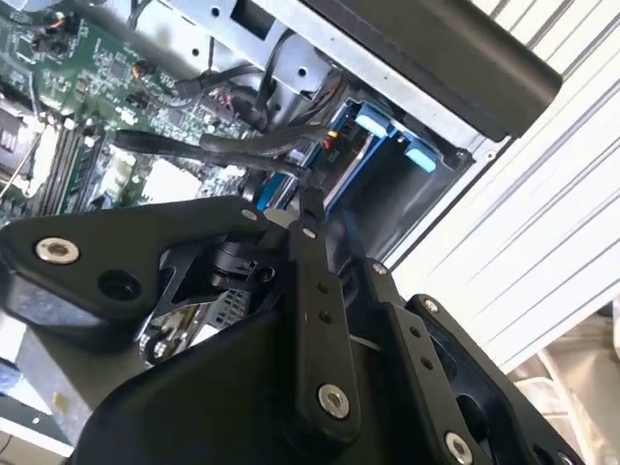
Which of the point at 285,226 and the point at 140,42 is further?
the point at 140,42

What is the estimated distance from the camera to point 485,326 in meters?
0.439

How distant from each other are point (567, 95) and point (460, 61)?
21.8 centimetres

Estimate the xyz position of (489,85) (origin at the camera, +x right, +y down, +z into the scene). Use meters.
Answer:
(0.078, -0.063, 0.165)

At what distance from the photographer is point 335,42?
16.4 centimetres

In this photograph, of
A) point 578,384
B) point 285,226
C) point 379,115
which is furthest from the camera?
point 578,384

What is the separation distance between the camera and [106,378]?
0.209 ft

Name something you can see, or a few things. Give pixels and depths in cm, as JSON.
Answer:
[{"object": "carrier", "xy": [387, 131], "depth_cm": 20.3}]

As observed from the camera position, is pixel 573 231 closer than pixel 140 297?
No

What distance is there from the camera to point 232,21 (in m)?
0.227

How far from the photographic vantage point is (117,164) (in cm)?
36.3

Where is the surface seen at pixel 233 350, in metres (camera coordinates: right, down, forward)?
(-0.014, 0.023, 0.073)

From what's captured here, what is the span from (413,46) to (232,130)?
209mm

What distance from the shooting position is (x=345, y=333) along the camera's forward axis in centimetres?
8.1

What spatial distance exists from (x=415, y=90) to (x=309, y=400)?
0.485 feet

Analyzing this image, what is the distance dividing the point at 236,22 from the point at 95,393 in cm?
22.5

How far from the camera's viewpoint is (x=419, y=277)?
1.364 ft

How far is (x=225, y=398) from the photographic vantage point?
6.4 centimetres
